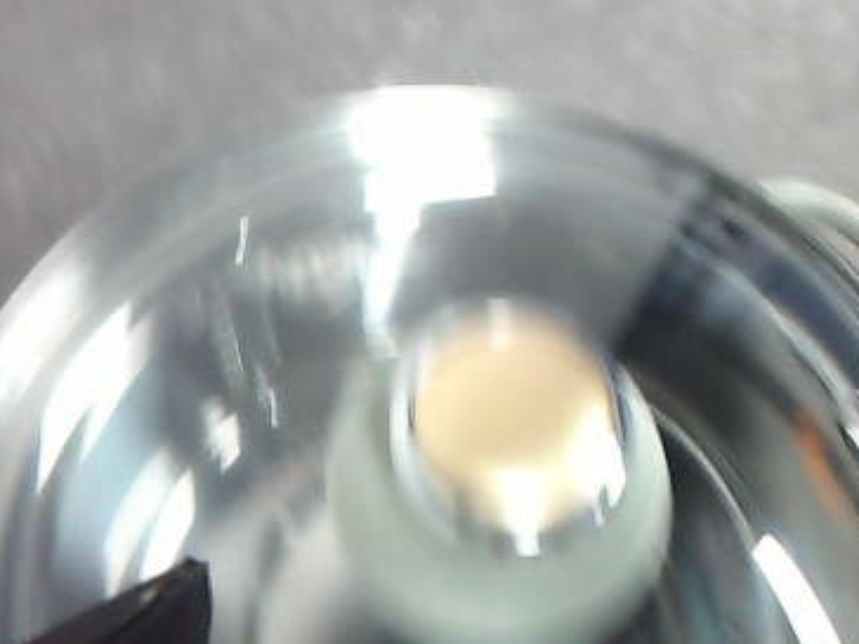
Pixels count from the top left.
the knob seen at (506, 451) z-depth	20.2 centimeters
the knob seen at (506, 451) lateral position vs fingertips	left 1.2 centimeters
